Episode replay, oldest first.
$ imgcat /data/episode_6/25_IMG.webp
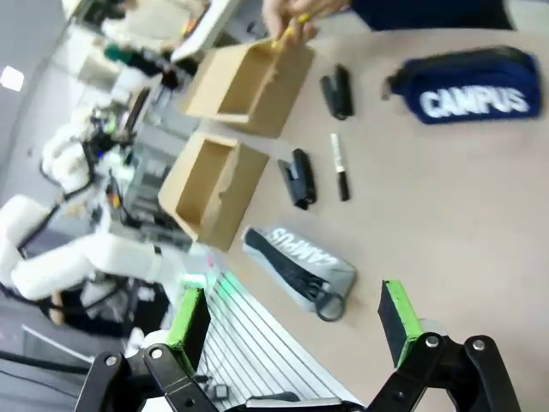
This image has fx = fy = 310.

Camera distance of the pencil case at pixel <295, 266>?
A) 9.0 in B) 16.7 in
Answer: B
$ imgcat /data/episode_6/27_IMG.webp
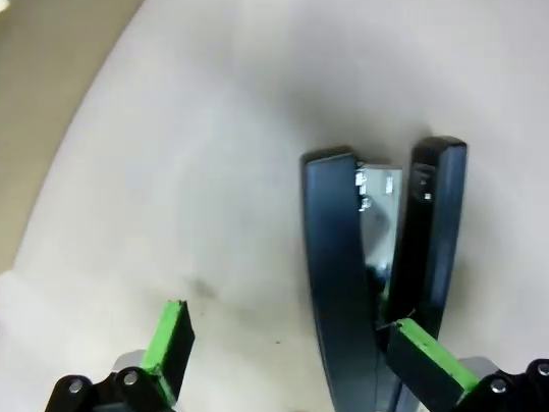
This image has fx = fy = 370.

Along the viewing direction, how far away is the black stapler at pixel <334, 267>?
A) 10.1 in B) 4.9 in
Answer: B
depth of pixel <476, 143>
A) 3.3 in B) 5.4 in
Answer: B
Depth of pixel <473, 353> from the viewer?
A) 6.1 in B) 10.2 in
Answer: A
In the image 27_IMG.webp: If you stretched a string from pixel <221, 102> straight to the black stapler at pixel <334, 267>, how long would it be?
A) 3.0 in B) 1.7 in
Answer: A
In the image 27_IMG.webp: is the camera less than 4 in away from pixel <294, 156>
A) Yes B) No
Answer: B
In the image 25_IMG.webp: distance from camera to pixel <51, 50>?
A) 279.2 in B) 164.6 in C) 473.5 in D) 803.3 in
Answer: B
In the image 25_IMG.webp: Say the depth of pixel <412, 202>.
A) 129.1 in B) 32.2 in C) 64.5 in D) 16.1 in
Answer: D
